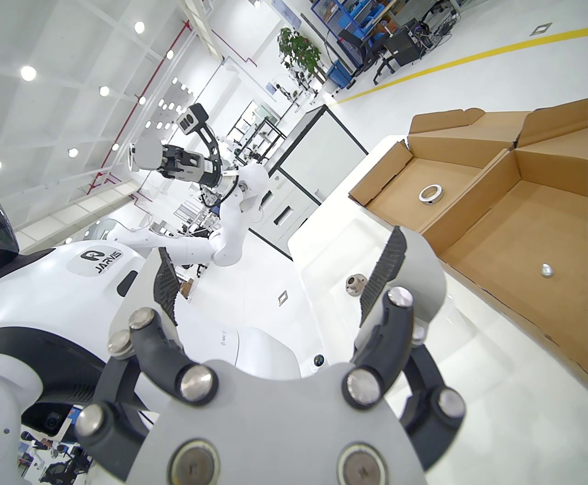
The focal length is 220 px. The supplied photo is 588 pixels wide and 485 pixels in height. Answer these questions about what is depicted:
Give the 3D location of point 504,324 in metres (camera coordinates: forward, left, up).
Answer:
(0.271, -0.296, -0.119)

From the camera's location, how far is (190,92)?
211.00 inches

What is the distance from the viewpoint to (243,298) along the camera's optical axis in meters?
2.862

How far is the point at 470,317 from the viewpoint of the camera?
307 mm

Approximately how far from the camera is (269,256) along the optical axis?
3.010m

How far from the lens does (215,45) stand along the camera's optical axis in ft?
16.088

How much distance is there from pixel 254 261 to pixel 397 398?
3044 mm

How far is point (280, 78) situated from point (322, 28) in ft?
5.311

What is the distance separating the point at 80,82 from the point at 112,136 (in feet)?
5.842

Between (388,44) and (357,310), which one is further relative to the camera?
(388,44)

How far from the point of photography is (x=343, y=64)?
4.087 metres

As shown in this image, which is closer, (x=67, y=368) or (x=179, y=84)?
(x=67, y=368)

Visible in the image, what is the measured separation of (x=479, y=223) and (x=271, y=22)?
641.8cm

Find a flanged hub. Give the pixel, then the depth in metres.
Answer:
(356, 282), 0.500 metres

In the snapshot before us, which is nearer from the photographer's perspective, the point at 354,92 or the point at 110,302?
the point at 110,302

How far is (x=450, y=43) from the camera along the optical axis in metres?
2.349

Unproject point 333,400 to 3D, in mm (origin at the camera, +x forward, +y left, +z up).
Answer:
(54, -13, -42)

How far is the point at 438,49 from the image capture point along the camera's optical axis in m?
2.517
